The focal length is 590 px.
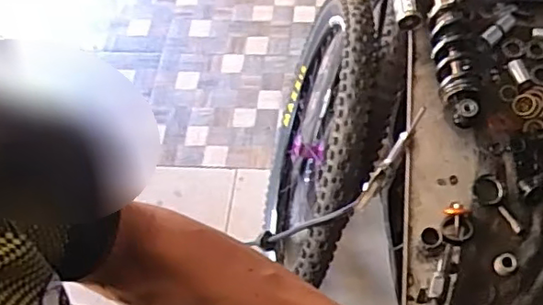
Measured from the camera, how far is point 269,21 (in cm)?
189.8

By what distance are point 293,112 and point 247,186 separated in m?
0.249

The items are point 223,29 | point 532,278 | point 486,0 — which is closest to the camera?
point 532,278

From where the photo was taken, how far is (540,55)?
69.8cm

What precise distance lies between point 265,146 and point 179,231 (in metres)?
1.237

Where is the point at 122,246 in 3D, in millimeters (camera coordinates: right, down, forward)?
(-100, 66, 428)

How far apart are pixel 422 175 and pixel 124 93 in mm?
1417

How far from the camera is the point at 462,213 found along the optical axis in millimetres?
605

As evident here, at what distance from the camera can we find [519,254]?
58.1cm

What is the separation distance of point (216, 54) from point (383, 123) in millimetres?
978

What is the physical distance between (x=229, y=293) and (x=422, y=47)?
0.432 m

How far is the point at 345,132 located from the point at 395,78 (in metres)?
0.138

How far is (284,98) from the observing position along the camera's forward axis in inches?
68.06

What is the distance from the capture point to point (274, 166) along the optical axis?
1.628m

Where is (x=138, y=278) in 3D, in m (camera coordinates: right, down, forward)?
(-0.093, 0.091, 0.439)

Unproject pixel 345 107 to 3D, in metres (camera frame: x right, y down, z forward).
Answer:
(0.125, -0.075, 0.968)

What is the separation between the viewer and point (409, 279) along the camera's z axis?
59.5cm

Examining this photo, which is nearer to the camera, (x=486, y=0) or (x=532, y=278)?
(x=532, y=278)

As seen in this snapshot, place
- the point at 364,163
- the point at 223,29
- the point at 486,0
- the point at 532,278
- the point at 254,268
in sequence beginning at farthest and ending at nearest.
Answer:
1. the point at 223,29
2. the point at 364,163
3. the point at 486,0
4. the point at 532,278
5. the point at 254,268

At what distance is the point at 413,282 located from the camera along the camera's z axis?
0.593m

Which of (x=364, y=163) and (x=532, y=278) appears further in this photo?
(x=364, y=163)

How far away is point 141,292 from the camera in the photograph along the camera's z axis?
0.448m

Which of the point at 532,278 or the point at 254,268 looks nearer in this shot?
the point at 254,268
